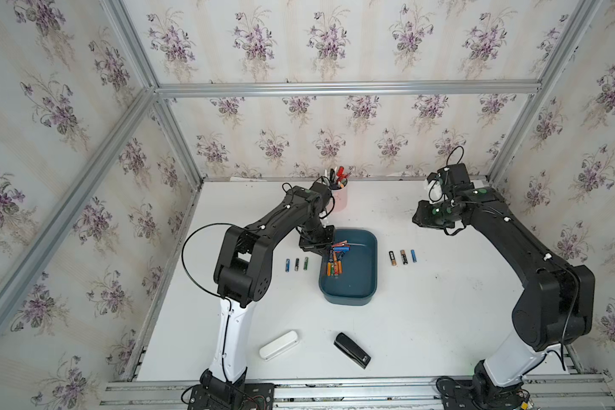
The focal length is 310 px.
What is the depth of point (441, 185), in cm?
72.7
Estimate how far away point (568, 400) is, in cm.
75.6
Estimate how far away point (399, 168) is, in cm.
124.5
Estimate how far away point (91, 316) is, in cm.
74.2
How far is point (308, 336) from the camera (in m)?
0.837
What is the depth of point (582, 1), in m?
0.799
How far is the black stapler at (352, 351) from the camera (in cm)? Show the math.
Actual span ≈ 10.4 cm
Edge pixels: (335, 337), (368, 365)
Span in the image = √((368 - 335)² + (365 - 337)²) = 43 px
Distance from the camera = focal length · actual span / span in the image = 310 · 10.4 / 43 = 75.0 cm
